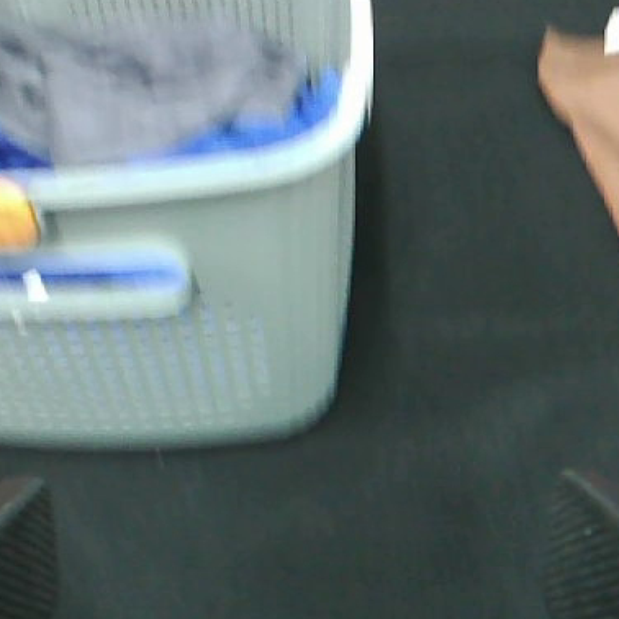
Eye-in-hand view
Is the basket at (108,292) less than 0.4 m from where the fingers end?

Yes

